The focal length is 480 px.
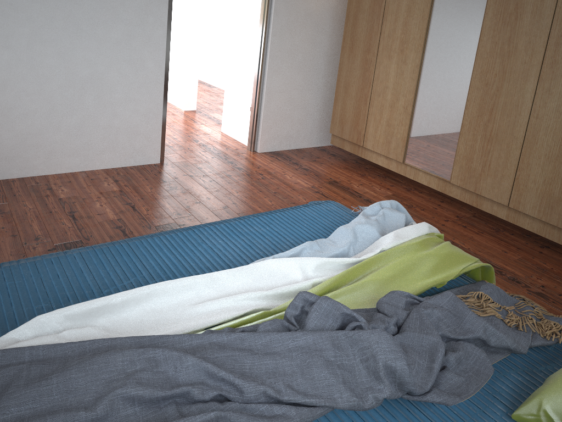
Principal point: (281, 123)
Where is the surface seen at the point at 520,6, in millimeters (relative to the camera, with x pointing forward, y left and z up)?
(2962, -1478, 727)

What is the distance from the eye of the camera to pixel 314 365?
1.19 metres

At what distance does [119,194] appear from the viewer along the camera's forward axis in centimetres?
315

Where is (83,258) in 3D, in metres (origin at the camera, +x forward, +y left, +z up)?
(1.83, 0.75, -0.51)

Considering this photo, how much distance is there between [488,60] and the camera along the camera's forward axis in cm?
315

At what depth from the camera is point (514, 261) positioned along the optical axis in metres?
2.85

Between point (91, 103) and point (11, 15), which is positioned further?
point (91, 103)

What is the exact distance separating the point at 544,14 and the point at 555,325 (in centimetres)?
191

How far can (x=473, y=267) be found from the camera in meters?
1.94

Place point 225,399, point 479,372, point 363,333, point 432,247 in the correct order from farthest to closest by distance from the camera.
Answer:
point 432,247, point 479,372, point 363,333, point 225,399

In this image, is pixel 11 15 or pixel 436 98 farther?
pixel 436 98

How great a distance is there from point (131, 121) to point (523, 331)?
2.87 meters

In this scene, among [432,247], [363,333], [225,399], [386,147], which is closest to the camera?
[225,399]

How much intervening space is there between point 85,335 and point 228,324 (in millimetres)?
400

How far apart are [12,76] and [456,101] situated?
117 inches

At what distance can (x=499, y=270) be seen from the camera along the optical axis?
2.73 meters

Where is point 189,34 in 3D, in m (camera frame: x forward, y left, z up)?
(5.44, 1.04, 1.01)

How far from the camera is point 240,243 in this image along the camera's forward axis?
2.07m

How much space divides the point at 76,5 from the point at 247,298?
2420 mm

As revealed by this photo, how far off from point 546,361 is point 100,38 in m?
3.07

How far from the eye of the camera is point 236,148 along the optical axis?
444 cm

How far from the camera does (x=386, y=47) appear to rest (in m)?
3.84

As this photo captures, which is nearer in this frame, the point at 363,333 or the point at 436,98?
the point at 363,333
